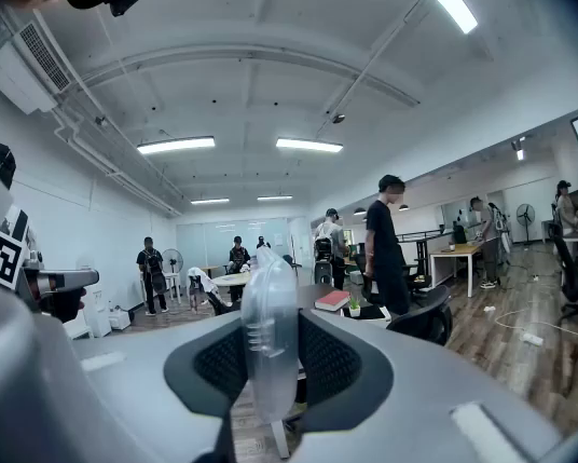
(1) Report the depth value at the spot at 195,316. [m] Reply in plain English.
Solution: The distance between the camera and the spot at 195,316 comes out to 2.64 metres.
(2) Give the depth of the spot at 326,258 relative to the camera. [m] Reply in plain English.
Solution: The estimated depth of the spot at 326,258 from the camera is 2.42 metres.
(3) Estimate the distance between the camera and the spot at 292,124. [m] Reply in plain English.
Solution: The distance from the camera to the spot at 292,124 is 3.06 metres.
